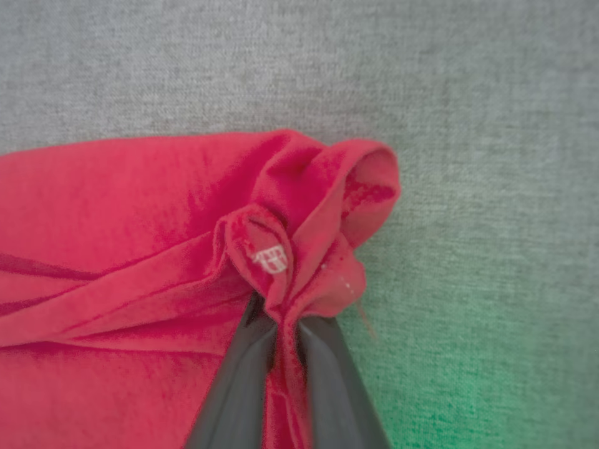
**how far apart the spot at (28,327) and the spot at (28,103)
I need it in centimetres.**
8.4 cm.

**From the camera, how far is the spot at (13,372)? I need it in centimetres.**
10.1 cm.

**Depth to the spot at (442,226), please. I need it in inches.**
3.6 in.

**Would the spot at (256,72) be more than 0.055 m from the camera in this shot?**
Yep.

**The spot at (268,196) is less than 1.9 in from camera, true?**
Nope.

